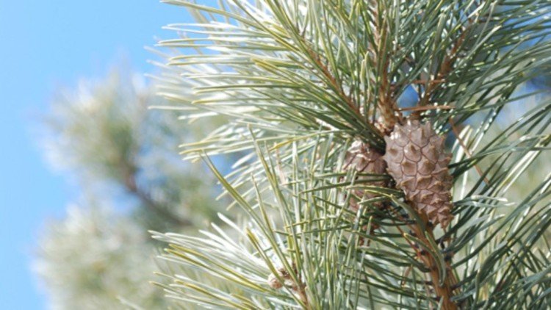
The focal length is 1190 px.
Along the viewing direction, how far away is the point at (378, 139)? Around 54.0 centimeters.
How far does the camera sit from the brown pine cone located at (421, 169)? Around 52.4 centimeters.
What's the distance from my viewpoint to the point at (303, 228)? Around 52.9 centimeters.
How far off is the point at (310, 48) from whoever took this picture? Around 53.4 centimeters.
